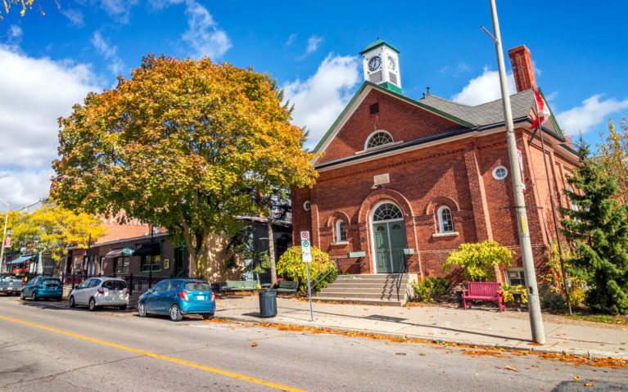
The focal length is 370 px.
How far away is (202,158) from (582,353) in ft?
41.3

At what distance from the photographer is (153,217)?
1669 cm

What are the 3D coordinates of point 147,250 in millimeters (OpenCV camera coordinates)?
(-12256, 3985, 27359)

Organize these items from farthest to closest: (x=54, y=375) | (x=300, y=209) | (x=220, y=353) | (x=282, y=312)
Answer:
(x=300, y=209)
(x=282, y=312)
(x=220, y=353)
(x=54, y=375)

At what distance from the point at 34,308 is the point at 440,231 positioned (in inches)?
754

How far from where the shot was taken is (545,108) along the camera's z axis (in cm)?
1263

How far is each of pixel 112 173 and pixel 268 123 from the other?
684 centimetres

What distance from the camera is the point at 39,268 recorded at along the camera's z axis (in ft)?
149

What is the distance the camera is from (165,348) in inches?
322

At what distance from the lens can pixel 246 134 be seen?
15.6 meters

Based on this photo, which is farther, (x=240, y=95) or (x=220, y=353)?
(x=240, y=95)

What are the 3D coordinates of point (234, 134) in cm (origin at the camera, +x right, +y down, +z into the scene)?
(-338, -261, 1577)

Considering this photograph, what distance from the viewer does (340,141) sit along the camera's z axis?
20953 millimetres

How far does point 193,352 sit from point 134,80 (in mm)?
12293

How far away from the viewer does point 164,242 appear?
90.2 ft

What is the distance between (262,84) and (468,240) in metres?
12.1

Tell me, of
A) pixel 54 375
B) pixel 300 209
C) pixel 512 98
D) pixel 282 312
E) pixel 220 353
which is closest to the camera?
pixel 54 375

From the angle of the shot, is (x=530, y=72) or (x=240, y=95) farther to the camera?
(x=530, y=72)

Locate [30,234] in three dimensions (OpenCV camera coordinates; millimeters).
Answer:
(-26438, 3591, 34625)

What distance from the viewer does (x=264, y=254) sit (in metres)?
23.7

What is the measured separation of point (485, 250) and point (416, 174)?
5122mm

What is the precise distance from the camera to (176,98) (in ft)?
46.0

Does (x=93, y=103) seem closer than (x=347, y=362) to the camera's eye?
No
